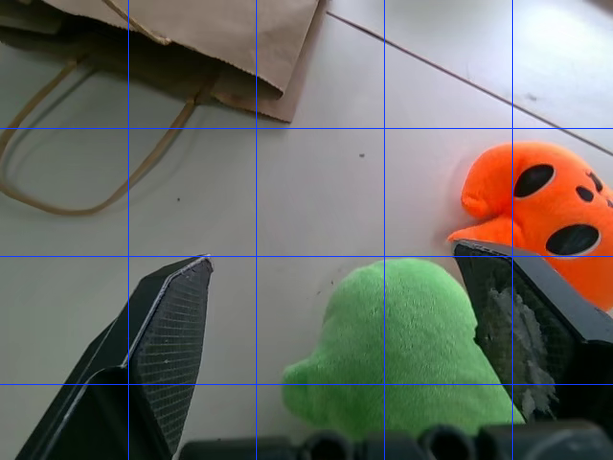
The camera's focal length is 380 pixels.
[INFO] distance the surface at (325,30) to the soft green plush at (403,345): 23.7 cm
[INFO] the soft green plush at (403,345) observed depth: 12.4 cm
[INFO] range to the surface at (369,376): 12.3 cm
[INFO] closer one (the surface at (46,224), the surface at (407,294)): the surface at (407,294)
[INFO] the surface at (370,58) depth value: 26.6 cm
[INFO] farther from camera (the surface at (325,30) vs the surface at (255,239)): the surface at (325,30)
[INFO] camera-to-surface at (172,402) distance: 7.2 cm
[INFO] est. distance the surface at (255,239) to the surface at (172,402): 12.5 cm
